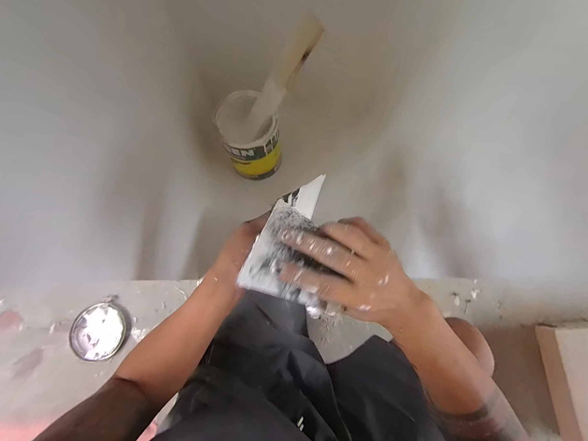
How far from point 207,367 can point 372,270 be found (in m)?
0.386

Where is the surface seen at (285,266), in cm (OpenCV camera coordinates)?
(-0.8, 4.1, 22.1)

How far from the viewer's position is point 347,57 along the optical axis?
2.102 ft

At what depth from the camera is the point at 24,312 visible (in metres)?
0.699

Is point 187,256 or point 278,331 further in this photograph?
point 187,256

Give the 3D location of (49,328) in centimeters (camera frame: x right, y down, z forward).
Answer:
(-69.6, 30.5, 70.5)

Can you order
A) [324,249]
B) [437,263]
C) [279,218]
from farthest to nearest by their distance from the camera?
[437,263] > [279,218] > [324,249]

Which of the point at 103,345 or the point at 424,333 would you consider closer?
the point at 424,333

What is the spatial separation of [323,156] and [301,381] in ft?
2.002

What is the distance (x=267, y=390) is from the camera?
444 millimetres

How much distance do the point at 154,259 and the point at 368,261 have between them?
1.450 ft

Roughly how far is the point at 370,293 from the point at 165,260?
468 mm

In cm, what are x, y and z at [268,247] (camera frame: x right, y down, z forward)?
(-2.4, 2.6, 24.0)

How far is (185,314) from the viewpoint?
37.0 centimetres

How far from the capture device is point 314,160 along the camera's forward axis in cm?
80.5

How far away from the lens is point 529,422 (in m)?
0.689

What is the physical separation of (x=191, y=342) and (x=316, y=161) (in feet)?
2.026

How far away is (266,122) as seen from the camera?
0.636 m

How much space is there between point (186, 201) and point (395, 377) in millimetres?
598

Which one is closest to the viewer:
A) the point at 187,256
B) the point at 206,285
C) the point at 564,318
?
the point at 206,285

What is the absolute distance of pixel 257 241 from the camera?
0.241m

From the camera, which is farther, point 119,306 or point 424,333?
point 119,306

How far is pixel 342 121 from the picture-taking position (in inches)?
29.23
